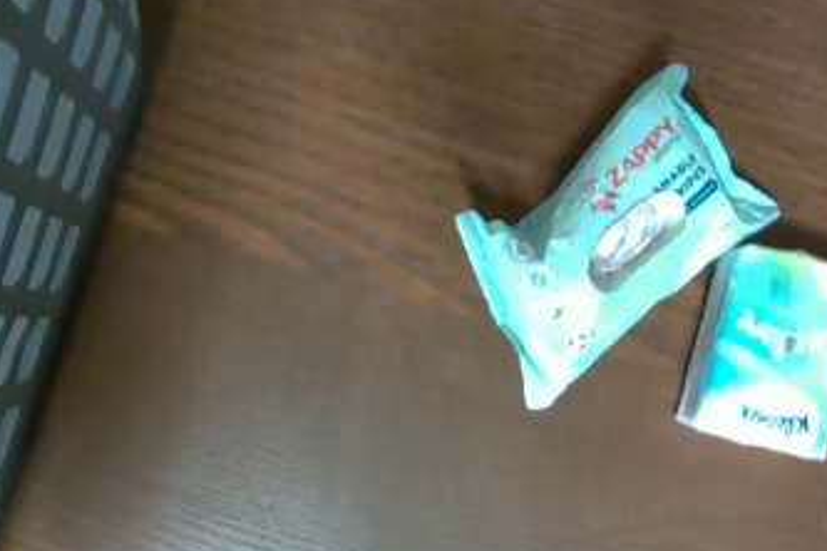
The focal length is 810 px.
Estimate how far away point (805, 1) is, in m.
0.325
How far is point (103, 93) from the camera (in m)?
0.278
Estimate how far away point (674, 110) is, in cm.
29.7
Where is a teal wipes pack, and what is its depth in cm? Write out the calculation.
Location: (651, 209)
Endpoints: (495, 317), (725, 153)
Size in the image = √((725 − 495)² + (317 − 153)²) = 282 px
Physical size ≈ 10.3 cm
Distance from the camera = focal length × physical size ÷ size in the image = 810 × 10.3 ÷ 282 = 29.6 cm
